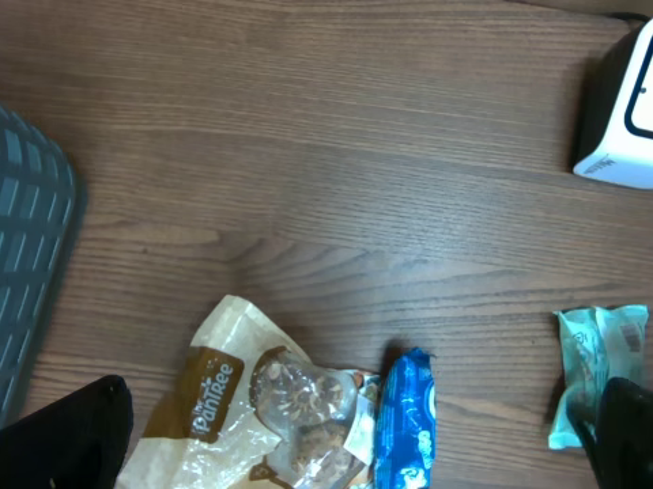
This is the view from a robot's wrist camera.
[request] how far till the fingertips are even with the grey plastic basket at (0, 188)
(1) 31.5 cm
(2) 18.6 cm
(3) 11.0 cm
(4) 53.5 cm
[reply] 2
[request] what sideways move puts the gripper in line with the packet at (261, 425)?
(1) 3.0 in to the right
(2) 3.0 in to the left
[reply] 2
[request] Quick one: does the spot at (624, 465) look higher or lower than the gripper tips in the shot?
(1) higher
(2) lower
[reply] 2
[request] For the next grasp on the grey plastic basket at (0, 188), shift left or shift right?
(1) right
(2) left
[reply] 2
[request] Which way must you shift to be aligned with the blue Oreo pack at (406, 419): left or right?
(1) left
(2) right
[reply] 2
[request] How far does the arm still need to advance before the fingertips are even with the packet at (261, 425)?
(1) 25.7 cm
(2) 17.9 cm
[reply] 2
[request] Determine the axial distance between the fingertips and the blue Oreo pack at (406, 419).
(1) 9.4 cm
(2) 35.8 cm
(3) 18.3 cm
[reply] 3
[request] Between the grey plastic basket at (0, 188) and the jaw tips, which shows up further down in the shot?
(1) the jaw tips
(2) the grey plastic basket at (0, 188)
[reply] 1
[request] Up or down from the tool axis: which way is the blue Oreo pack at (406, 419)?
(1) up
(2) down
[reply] 2
